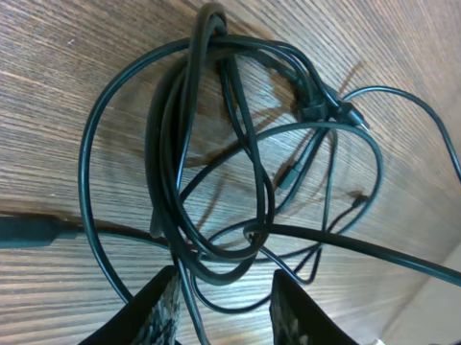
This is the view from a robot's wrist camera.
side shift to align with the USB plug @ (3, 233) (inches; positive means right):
-3
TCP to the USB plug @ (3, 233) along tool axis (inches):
1
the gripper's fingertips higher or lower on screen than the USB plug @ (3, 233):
lower
